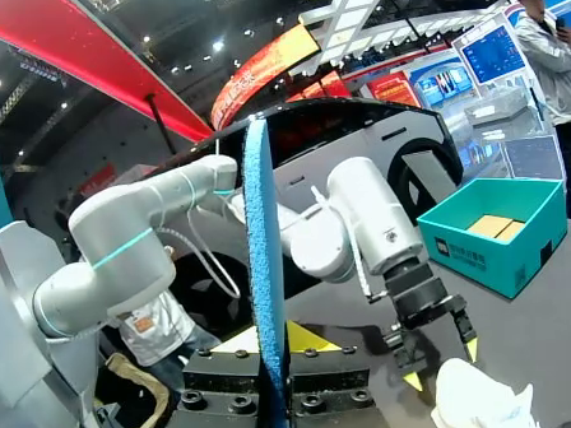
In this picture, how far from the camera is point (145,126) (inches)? The camera is 218.7 inches from point (145,126).
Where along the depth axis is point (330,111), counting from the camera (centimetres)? Maybe 261.2 centimetres.
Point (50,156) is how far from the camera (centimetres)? Its depth is about 489.4 centimetres.
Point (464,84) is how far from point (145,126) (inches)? Somewhere around 313.8 inches.
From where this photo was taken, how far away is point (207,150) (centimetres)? That's 264.0 centimetres.
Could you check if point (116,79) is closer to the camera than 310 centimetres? no
